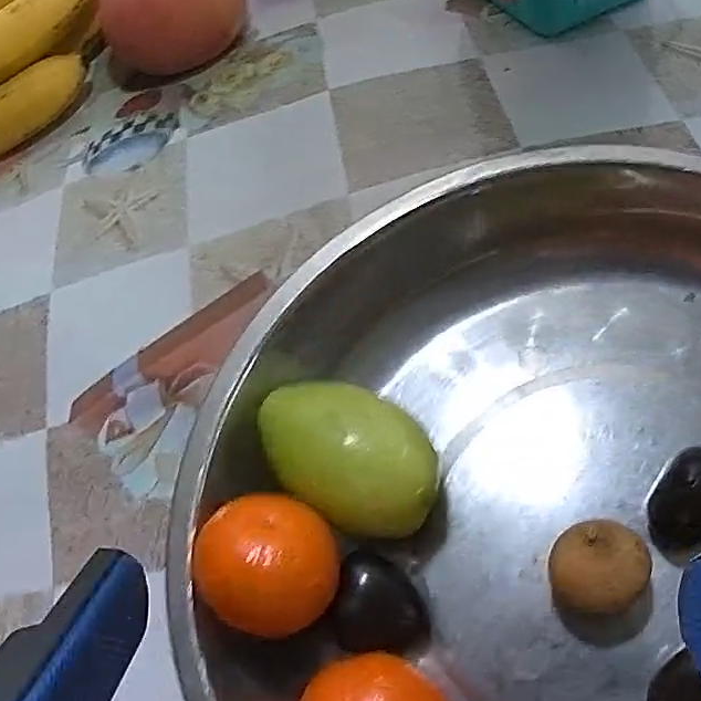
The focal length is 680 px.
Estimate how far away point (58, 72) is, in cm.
29.6
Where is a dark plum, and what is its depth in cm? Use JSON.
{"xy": [379, 604], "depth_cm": 17.0}
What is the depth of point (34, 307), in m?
0.26
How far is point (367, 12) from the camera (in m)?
0.30
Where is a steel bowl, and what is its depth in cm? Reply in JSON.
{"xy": [634, 184], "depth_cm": 20.0}
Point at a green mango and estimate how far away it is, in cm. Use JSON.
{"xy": [352, 460], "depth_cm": 17.5}
